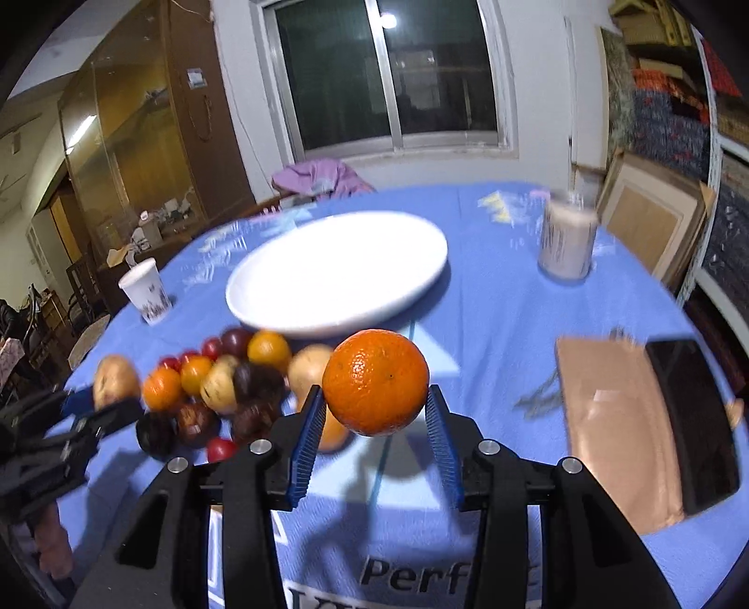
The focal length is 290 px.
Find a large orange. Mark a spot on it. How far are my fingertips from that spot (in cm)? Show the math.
Where the fingertips would meet: at (378, 399), depth ≈ 12.9 cm
Large orange: at (375, 379), depth ≈ 10.8 cm
Ahead = object depth - fingertip depth = 10.8 - 12.9 = -2.1 cm
Right of the fingertips ≈ -0.1 cm
Down from the fingertips ≈ -1.4 cm
Distance = √(ahead² + right² + down²) = √((-2.1)² + (-0.1)² + (-1.4)²) = 2.5 cm
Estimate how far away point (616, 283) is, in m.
0.243
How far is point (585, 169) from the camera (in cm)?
99.9
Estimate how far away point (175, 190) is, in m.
1.163
